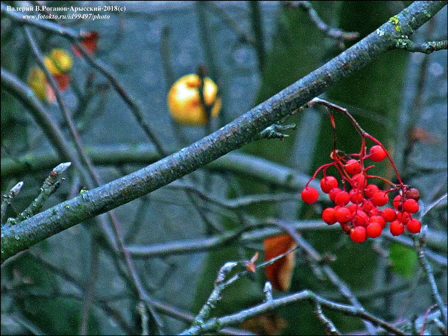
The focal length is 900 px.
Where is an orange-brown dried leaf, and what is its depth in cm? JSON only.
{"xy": [281, 264], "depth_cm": 85.6}
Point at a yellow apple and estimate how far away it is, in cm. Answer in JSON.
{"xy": [191, 100], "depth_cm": 109.4}
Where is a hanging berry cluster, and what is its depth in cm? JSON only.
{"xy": [363, 189], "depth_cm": 57.6}
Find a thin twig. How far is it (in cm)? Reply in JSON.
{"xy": [43, 193], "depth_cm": 49.1}
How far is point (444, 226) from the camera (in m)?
0.98
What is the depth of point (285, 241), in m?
0.88
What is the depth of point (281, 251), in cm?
87.7
